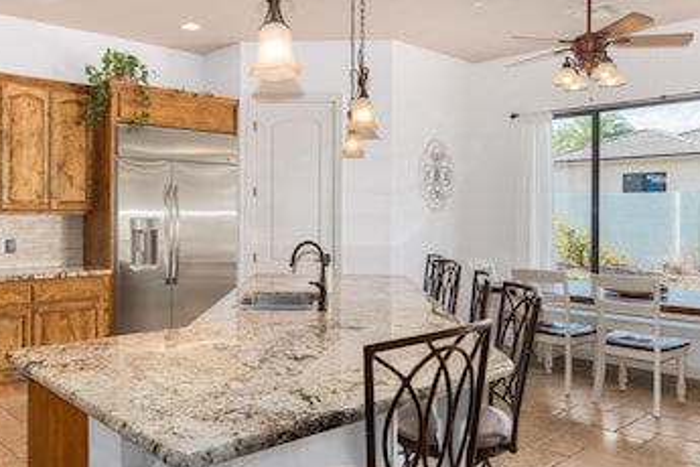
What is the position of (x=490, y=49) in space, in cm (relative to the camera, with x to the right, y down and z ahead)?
(128, -171, 589)

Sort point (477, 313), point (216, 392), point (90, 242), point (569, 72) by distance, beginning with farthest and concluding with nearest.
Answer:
point (90, 242) > point (569, 72) > point (477, 313) > point (216, 392)

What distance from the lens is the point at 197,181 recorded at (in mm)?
5064

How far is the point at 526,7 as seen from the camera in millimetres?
4610

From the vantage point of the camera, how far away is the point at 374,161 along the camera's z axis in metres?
5.55

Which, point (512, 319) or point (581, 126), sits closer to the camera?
point (512, 319)

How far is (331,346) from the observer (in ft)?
6.78

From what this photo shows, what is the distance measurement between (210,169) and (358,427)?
141 inches

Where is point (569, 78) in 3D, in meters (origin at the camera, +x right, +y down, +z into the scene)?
(1.29, -0.93, 3.83)

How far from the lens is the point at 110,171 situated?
4622 mm

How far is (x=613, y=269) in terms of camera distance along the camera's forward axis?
5.71 metres

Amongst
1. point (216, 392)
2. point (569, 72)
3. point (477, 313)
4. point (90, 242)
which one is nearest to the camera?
point (216, 392)

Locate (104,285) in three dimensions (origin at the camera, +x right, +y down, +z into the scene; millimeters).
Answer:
(-1866, 389, 4614)

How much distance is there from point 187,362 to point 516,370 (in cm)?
108

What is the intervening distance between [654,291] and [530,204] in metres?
1.87

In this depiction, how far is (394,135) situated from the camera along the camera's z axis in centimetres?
558

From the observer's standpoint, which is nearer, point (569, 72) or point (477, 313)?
point (477, 313)

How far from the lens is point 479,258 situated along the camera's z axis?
6.14 metres

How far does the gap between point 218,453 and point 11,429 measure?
307 centimetres

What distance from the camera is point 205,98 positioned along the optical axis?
16.9ft

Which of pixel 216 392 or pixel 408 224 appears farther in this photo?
pixel 408 224

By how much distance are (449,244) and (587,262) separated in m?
1.24

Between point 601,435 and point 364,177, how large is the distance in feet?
8.92
